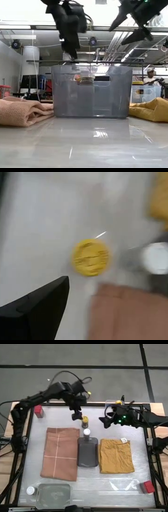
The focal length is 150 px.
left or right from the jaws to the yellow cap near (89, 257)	Left.
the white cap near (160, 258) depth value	209 mm.
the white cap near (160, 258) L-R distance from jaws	65 mm right.
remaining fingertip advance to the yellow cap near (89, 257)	83 mm.
